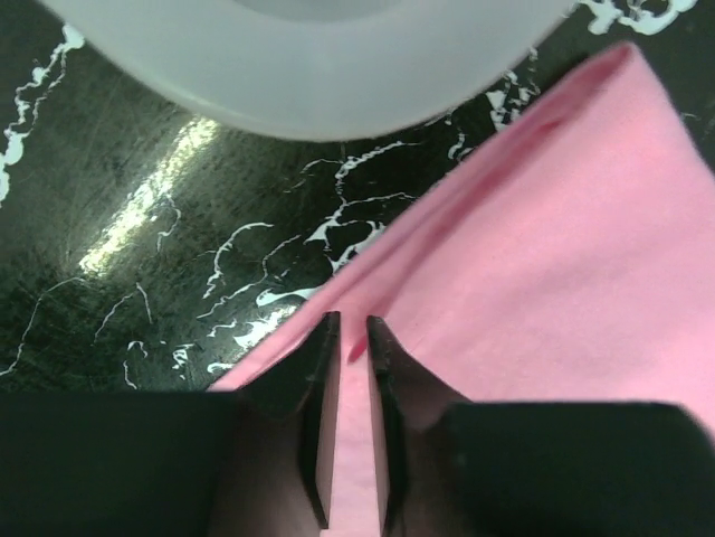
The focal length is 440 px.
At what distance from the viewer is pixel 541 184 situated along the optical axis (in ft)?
0.550

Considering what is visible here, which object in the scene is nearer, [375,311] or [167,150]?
[167,150]

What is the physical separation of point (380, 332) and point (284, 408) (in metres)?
0.057

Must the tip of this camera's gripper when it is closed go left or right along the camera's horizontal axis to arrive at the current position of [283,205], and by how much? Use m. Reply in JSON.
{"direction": "left", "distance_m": 0.027}

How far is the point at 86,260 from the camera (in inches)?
6.39

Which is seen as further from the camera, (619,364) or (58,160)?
(619,364)

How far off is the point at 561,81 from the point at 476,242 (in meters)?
0.066

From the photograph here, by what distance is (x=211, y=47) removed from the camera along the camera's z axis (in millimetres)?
136

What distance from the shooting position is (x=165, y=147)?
0.152m

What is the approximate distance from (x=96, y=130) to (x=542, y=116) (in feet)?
0.522

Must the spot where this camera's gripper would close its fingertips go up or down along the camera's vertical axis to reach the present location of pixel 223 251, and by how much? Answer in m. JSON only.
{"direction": "up", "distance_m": 0.028}

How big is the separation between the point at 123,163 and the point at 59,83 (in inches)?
1.20

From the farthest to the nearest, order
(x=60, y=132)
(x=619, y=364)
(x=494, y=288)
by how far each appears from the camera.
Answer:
(x=619, y=364) → (x=494, y=288) → (x=60, y=132)

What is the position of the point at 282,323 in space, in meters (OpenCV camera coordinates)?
(-0.032, 0.021, 0.179)

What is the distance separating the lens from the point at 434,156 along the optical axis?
163 mm

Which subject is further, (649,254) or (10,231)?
(649,254)

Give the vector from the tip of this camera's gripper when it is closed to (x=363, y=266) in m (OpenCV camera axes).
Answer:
(0.004, -0.022, 0.024)

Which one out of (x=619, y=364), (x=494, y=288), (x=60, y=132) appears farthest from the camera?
(x=619, y=364)

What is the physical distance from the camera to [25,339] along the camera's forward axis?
170mm

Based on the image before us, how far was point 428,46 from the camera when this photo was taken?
0.149 metres

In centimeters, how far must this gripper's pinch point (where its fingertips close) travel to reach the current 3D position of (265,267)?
4.6

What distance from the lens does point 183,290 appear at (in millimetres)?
170

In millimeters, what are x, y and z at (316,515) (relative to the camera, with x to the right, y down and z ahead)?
(-8, 46, 82)

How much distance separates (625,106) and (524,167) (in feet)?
0.137

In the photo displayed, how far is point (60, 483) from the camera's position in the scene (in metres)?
0.030

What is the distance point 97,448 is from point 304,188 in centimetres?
13.7

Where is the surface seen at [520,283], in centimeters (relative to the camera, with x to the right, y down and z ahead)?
(6.7, 0.5, 18.1)
